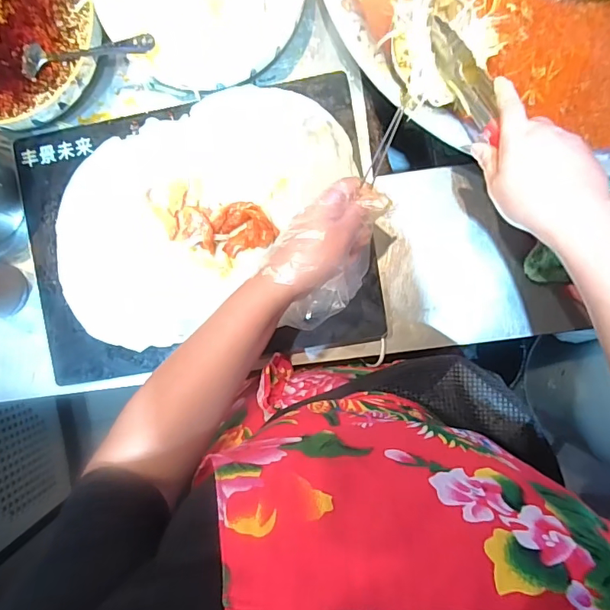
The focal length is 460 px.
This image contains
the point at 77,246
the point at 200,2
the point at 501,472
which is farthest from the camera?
the point at 77,246

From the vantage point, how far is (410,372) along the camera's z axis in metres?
0.41

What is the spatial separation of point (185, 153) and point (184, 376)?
28.9 cm

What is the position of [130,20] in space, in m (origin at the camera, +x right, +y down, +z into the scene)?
(-0.186, -0.300, 0.485)

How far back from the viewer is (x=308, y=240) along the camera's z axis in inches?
15.01

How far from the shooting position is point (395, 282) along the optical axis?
546 millimetres

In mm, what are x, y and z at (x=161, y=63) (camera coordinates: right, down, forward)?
(-159, -262, 500)

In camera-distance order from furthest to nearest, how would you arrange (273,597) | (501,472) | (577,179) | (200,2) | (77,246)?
(77,246), (200,2), (577,179), (501,472), (273,597)

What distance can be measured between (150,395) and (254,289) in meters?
0.12

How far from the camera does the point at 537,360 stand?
1041 millimetres

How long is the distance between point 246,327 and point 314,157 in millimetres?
242

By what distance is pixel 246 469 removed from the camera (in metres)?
0.24

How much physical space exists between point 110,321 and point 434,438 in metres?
0.40

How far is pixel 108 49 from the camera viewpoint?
0.54 metres

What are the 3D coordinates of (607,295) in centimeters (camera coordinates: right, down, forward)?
(21.8, -0.6, 35.2)

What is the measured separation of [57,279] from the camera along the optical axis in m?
0.53

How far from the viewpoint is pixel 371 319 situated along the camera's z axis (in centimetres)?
52.2

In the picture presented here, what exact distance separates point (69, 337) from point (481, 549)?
495 millimetres

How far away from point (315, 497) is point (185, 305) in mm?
349

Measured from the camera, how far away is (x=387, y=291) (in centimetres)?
54.6

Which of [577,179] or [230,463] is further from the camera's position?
[577,179]

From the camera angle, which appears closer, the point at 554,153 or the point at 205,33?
the point at 554,153

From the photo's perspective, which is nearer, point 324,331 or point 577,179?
point 577,179
